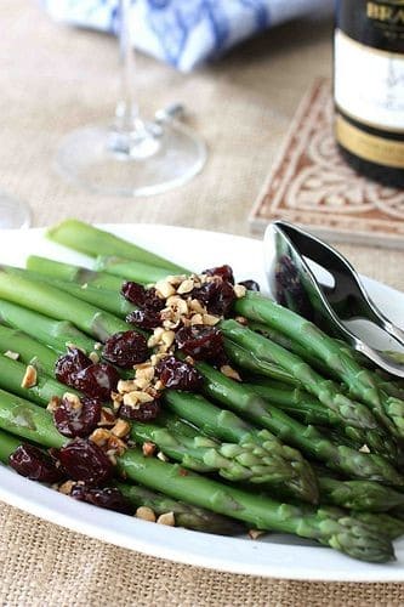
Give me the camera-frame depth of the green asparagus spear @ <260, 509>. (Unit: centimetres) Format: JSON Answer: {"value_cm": 59.4}
